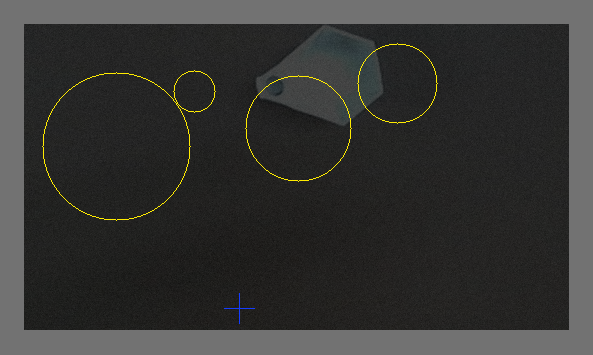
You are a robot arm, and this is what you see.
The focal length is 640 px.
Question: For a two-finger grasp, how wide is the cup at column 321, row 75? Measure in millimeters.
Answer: Around 94 millimeters.

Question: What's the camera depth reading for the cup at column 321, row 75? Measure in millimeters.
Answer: Around 588 millimeters.

